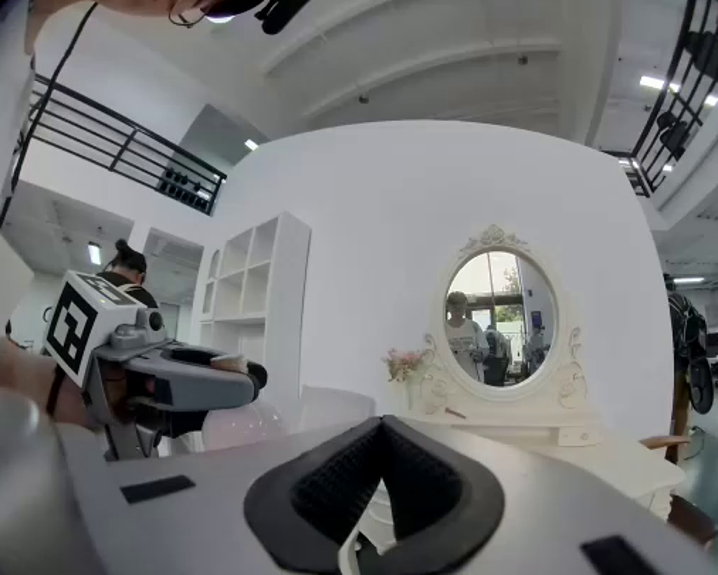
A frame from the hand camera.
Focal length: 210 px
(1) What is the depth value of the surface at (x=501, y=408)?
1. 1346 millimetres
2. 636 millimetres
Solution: 2
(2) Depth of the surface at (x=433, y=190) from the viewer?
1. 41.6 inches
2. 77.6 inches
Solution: 1
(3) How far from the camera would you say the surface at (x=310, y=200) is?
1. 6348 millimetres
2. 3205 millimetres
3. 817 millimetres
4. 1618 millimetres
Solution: 4
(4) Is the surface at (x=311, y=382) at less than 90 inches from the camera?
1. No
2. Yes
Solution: 2
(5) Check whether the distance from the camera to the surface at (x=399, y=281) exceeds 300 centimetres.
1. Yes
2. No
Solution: 2
